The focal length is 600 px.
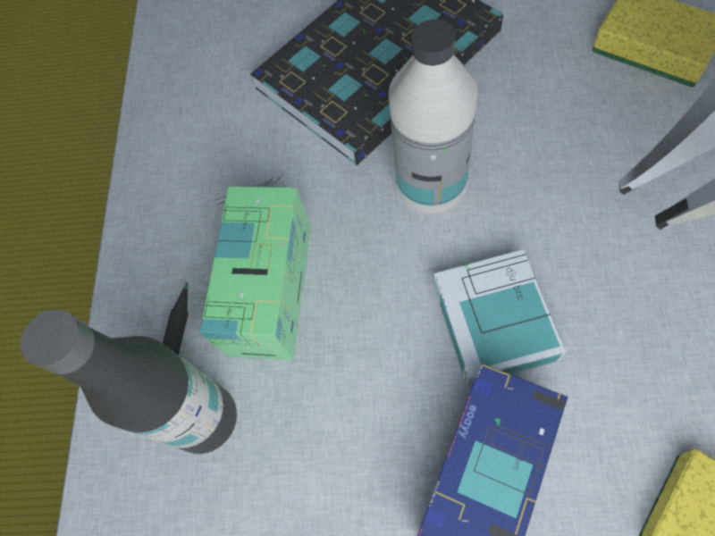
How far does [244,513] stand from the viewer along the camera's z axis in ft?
1.575

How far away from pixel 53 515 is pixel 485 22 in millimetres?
1108

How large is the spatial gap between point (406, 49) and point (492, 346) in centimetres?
32.9

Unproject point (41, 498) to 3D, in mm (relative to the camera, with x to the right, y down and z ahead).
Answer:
(-592, 433, 1125)

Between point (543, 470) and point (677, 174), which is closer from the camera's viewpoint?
point (543, 470)

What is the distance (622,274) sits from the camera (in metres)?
0.528

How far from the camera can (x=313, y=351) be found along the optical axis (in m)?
0.529

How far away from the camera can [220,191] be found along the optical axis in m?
0.607

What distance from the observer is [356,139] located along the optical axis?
587 millimetres

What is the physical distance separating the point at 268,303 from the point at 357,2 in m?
0.378

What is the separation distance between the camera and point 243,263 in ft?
1.608

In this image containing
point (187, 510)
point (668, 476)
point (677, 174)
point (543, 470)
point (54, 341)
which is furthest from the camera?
point (677, 174)

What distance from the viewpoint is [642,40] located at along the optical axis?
1.933ft

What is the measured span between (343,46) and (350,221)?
0.200 meters

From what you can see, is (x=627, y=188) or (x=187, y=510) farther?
(x=187, y=510)

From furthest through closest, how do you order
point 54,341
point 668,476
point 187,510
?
1. point 187,510
2. point 668,476
3. point 54,341

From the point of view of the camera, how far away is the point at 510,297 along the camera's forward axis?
50.0 centimetres

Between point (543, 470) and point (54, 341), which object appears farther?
point (543, 470)

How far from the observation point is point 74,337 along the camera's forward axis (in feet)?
0.996

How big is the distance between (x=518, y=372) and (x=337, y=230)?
210 millimetres

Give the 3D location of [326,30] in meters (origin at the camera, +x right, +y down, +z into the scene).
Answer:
(-0.033, -0.257, 0.650)

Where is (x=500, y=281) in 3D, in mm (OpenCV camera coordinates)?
(120, 12, 506)

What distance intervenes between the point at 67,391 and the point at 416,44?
3.563 ft
